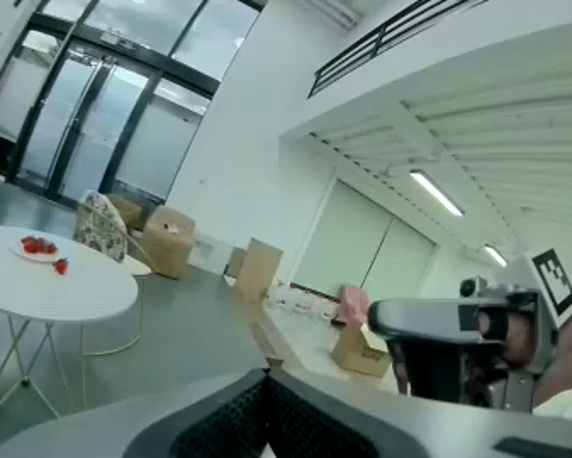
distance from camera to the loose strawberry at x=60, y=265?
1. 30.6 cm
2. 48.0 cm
2.
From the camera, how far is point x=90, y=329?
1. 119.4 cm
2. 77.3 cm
1.
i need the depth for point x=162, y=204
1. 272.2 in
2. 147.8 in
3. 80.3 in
2.
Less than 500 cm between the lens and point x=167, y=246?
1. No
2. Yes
2.
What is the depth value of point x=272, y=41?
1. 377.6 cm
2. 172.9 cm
1.
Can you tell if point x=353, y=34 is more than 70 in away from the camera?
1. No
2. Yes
2.
